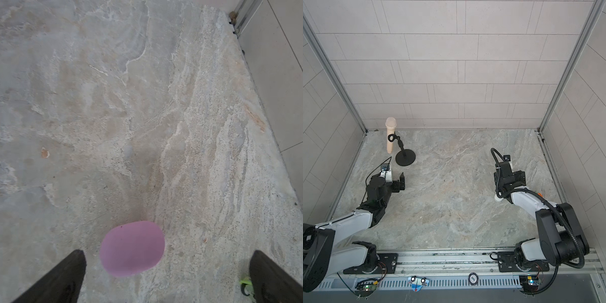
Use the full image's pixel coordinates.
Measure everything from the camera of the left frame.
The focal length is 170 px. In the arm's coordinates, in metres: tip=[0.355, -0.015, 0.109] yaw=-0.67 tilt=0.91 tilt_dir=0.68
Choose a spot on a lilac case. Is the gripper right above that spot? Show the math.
Lilac case: pixel (132, 249)
Where the gripper would land: (144, 251)
Offset right in the image: about -0.011 m
Offset up in the image: about 0.001 m
Image right, in the arm's axes = (cos(yaw), sin(yaw)) = (cos(-0.67), sin(-0.67)) = (0.784, -0.621)
Image up, in the arm's axes = (-sin(yaw), cos(yaw)) = (0.621, 0.784)
Move = offset right * image right + offset up * image up = -0.011 * (0.784, -0.621) + 0.001 * (0.621, 0.784) = (-0.008, 0.008) m
Goal = tip + move = (0.355, -0.015) + (-0.008, 0.008) = (0.347, -0.007) m
Distance to move = sqrt((-0.008)^2 + 0.008^2) = 0.011 m
Lined up (within 0.02 m)? 0.011 < 0.02, so yes
